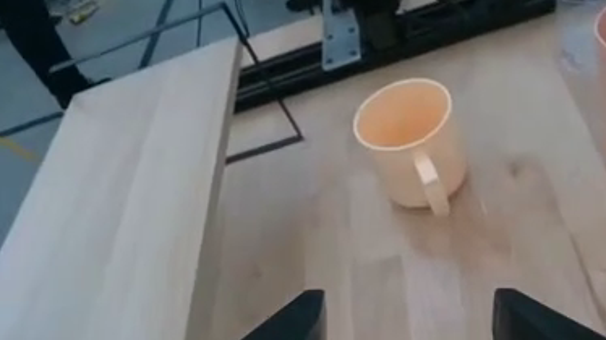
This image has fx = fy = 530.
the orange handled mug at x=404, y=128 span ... 11.3cm
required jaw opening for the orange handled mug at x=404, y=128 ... 7.3cm
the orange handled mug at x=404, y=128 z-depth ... 48.8cm
